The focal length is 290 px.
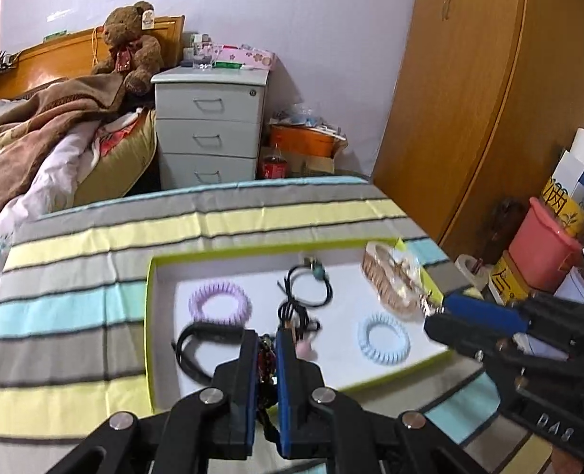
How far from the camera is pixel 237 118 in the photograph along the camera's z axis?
95.7 centimetres

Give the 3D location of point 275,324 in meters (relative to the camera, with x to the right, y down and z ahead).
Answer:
(-0.014, 0.077, 0.252)

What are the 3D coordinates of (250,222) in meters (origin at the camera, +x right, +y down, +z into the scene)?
(-0.052, -0.019, 0.368)

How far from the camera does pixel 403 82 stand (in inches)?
46.44

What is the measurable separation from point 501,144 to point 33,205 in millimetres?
1125

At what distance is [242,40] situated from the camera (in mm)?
1154

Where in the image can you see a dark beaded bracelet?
[265,363]

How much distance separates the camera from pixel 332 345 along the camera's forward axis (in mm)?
245

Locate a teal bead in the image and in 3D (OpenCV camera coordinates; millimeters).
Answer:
(310, 285), at (20, 49, 297)

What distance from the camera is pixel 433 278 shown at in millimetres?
344

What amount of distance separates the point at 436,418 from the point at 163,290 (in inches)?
11.07

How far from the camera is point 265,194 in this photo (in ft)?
1.393

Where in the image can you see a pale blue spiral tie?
(384, 340)

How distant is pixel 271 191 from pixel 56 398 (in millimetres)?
380

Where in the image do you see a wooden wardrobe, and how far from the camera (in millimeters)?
(484, 78), 598 millimeters

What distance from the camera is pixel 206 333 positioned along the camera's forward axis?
0.711 feet

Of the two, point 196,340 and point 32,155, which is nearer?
point 196,340

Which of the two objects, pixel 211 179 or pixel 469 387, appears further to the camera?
pixel 211 179

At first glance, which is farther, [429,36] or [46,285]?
[429,36]

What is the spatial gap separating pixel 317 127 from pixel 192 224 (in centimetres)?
114.1

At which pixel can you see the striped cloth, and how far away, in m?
(79,278), 0.246 m

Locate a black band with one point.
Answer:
[198, 349]

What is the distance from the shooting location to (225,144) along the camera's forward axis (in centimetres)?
101.4
